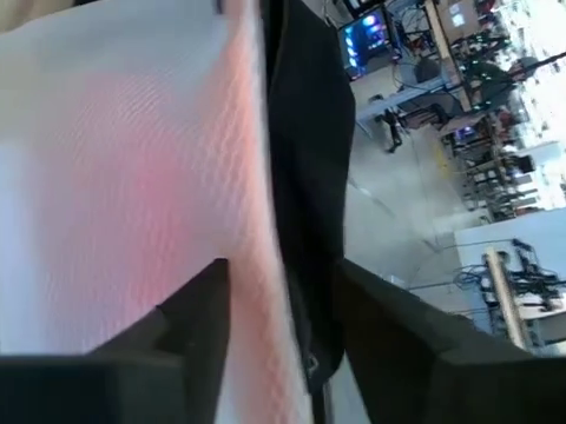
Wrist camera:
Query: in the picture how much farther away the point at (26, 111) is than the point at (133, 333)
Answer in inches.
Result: 4.5 inches
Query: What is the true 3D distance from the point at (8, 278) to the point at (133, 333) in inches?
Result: 5.5 inches
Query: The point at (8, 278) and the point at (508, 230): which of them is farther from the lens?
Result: the point at (508, 230)
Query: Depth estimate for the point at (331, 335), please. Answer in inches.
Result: 16.0 inches
